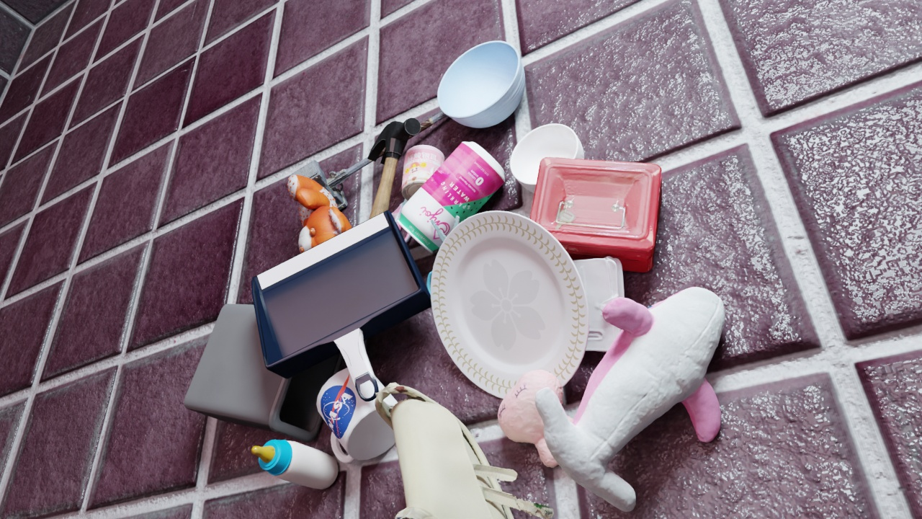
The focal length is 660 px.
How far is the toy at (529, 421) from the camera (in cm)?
77.7
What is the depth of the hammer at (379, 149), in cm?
115.7
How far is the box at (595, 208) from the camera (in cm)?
83.2
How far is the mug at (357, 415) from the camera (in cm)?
90.6
